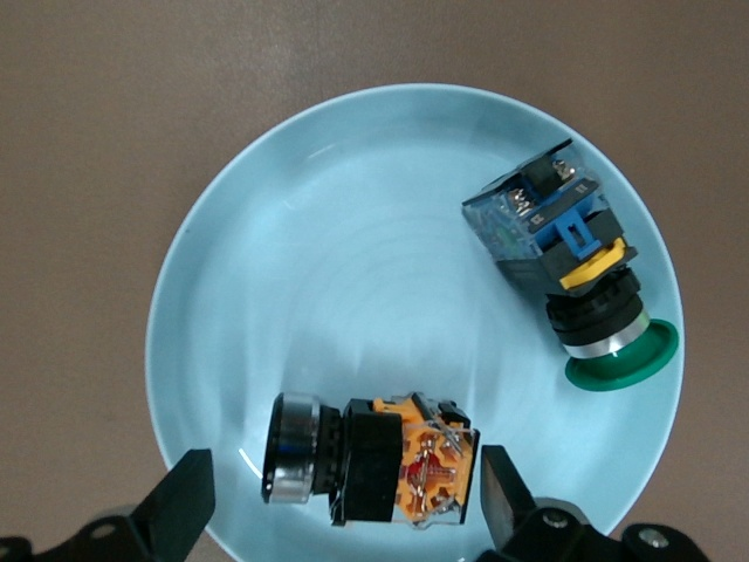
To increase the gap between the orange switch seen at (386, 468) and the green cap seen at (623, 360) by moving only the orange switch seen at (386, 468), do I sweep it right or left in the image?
left

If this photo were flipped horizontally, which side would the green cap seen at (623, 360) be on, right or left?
left

